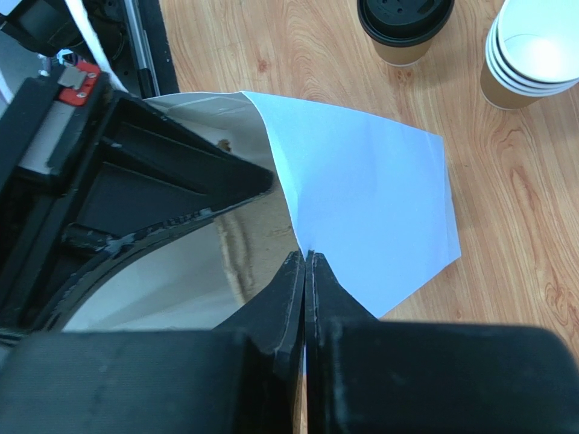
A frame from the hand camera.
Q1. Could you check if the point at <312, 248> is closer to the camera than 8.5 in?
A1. yep

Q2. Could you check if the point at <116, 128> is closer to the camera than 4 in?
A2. nope

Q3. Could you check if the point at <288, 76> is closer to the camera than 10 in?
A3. nope

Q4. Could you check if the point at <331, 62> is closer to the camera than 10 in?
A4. nope

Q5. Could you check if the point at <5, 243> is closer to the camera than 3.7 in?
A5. nope

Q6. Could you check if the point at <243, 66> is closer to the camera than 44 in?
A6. yep

